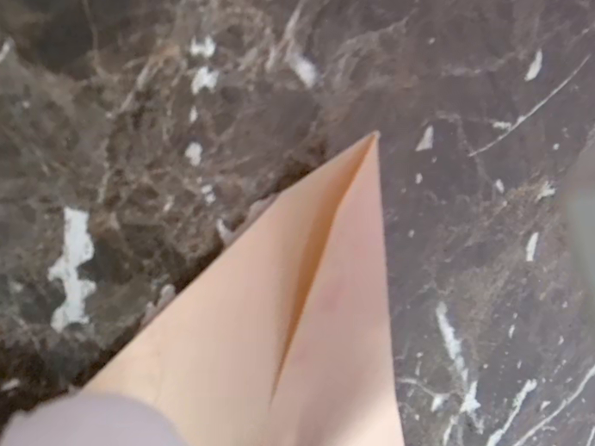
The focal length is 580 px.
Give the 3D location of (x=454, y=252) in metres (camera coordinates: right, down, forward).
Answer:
(0.042, 0.009, 0.201)

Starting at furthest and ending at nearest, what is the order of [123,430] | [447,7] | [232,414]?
[447,7] > [232,414] > [123,430]

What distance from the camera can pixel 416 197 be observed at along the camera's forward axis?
17.3cm

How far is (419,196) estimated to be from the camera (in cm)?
17.4

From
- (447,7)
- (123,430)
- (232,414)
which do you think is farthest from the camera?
(447,7)

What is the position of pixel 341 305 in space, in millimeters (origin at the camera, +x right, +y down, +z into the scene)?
(9, 19, 157)

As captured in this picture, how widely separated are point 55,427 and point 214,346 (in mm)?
73

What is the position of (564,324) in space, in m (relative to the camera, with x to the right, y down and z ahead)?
(0.106, 0.042, 0.305)

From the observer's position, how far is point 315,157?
0.135 meters

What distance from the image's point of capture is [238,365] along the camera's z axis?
131 mm

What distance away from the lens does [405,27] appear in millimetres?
146

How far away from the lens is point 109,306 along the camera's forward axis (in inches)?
3.92

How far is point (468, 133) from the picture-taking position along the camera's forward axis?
0.605 ft

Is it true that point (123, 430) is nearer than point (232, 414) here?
Yes

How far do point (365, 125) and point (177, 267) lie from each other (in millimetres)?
58

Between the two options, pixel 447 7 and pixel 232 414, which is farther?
pixel 447 7

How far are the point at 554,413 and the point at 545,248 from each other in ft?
0.398

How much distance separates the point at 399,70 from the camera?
0.491 ft

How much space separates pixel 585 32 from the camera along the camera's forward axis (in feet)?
0.728

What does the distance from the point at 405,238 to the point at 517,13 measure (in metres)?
0.062

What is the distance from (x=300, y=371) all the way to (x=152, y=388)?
0.048m
